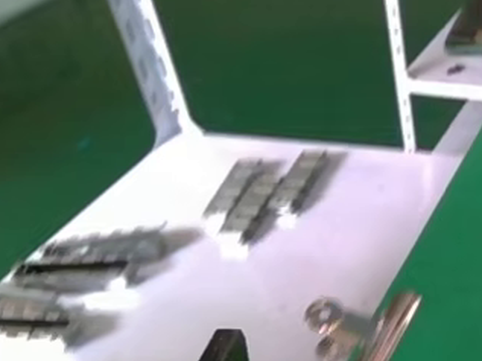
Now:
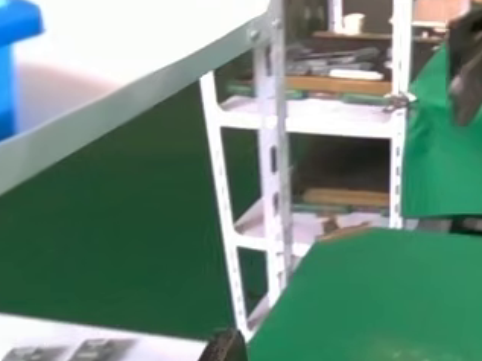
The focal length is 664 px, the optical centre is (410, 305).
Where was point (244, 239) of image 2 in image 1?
[418, 87]
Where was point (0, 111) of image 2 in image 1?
out of view
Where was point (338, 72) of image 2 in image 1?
out of view
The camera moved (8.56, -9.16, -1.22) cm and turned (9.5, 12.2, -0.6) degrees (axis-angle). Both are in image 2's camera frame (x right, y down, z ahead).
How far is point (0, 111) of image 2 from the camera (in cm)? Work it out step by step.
In image 1: out of view, so can't triangulate
Estimated depth ≈ 30.4 cm
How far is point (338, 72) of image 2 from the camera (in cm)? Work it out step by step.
In image 1: out of view, so can't triangulate
Estimated depth ≈ 146.5 cm
